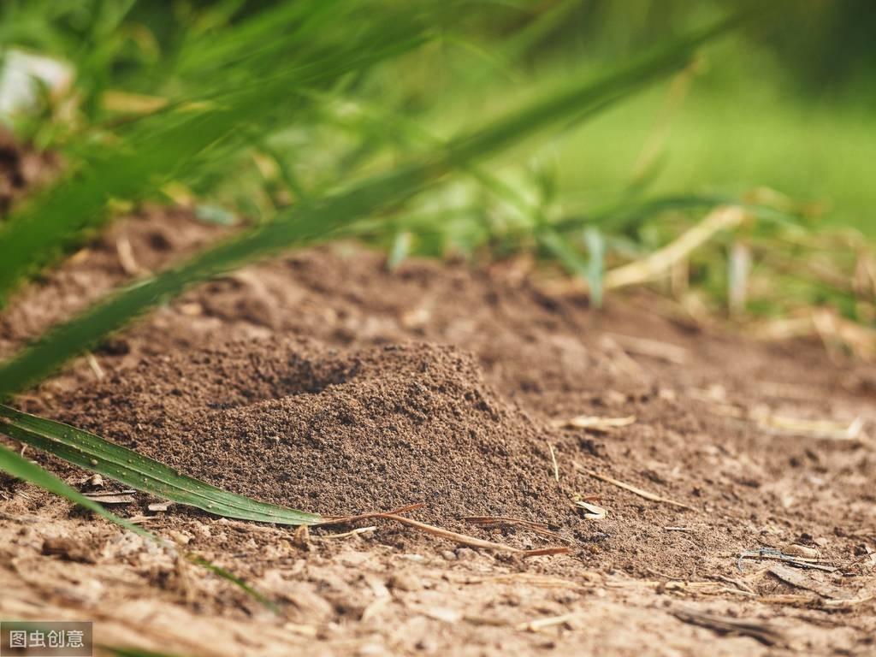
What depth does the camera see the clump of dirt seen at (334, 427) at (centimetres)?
32.2

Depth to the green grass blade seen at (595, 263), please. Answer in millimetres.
471

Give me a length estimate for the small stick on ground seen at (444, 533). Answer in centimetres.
5.8

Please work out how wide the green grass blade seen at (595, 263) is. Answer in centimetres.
0.6

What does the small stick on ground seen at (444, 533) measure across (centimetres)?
0.2

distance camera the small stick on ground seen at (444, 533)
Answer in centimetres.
30.6

